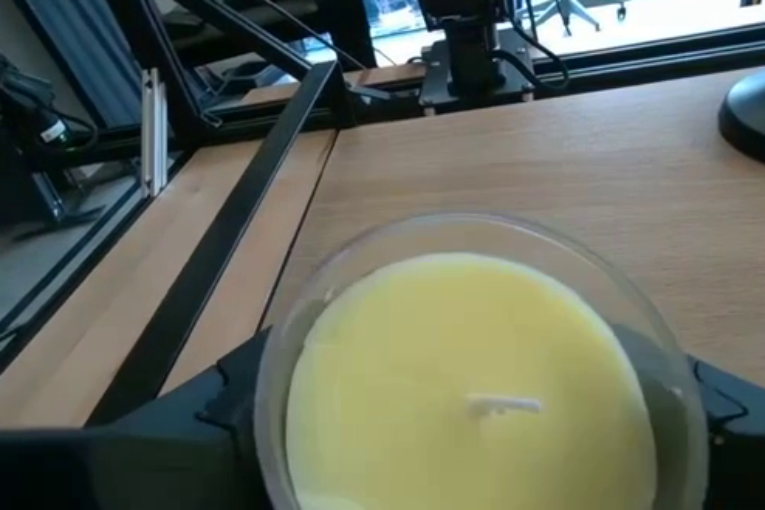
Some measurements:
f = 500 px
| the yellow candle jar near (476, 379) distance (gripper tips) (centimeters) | 4.7 |
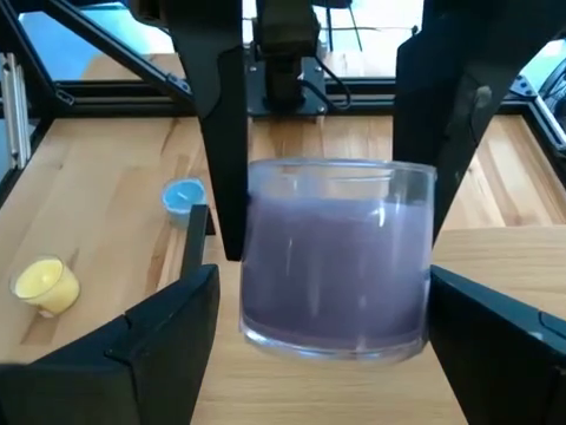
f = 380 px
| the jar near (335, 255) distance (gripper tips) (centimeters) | 3.2 |
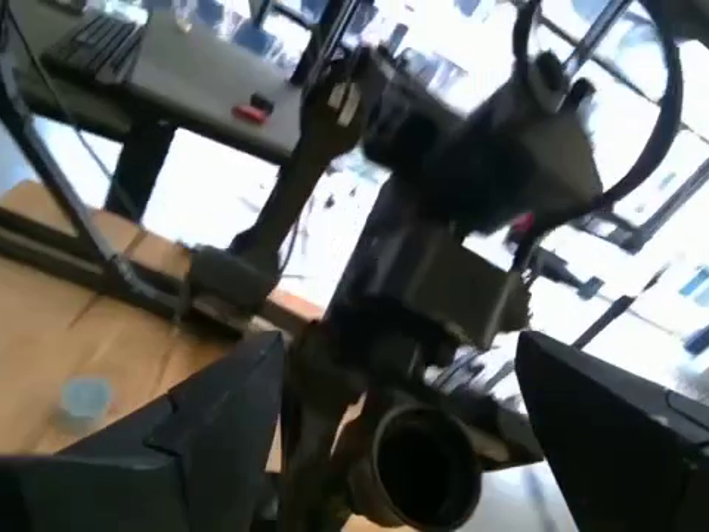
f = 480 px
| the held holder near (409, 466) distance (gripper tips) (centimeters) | 12.7 |
